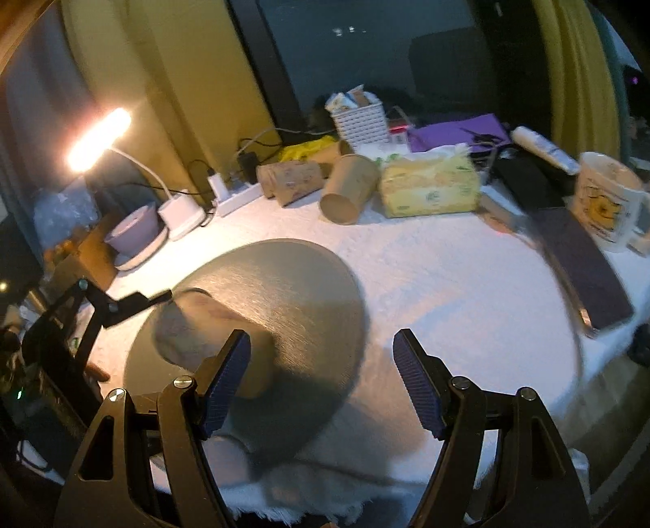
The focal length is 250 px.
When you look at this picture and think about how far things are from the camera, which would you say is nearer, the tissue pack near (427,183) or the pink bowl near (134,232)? The tissue pack is nearer the lens.
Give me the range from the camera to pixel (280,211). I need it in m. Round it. Pixel (280,211) sits about 0.42 metres away.
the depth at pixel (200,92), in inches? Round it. It's about 15 inches away.
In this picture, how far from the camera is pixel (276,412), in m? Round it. It's 0.16 metres away.
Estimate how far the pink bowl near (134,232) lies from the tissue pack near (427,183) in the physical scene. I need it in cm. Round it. Roughly 57 centimetres.
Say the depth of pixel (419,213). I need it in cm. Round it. Depth: 28 centimetres.
